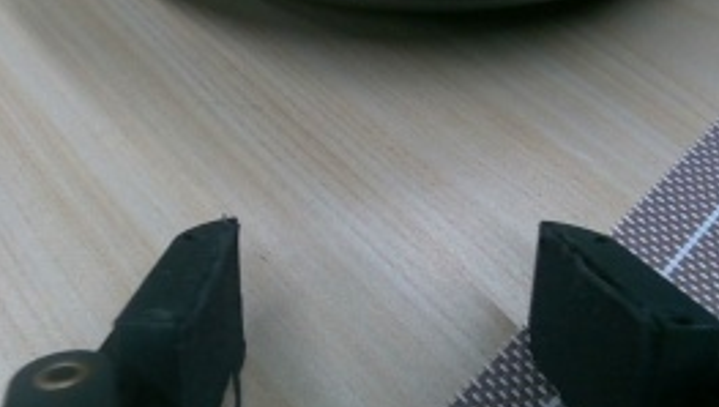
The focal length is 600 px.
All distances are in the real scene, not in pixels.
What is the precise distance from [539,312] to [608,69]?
8.4cm

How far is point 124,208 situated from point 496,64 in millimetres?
93

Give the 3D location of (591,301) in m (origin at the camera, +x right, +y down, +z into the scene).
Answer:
(0.029, 0.012, 0.076)

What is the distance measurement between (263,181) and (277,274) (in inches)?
0.87

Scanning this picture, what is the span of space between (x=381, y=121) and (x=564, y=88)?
4.5 centimetres

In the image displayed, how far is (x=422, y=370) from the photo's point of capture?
10.5 cm

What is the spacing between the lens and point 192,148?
5.07 inches

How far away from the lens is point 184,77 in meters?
0.140

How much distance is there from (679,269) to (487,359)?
0.044m

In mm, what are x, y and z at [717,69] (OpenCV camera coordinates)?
(88, -33, 151)

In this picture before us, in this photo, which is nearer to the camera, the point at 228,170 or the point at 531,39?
the point at 228,170

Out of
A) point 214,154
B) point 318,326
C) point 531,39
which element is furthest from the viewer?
point 531,39

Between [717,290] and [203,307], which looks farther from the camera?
[717,290]

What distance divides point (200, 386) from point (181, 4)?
0.116 meters

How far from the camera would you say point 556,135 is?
0.136 metres

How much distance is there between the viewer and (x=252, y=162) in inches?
5.03

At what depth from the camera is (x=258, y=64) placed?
0.472 feet

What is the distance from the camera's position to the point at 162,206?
120 mm

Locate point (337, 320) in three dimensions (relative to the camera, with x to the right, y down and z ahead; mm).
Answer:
(-4, 22, 109)

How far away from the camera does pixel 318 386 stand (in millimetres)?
102

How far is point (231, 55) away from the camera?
0.475 feet

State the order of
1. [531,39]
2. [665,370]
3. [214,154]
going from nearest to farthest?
[665,370]
[214,154]
[531,39]

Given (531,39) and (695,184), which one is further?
(531,39)
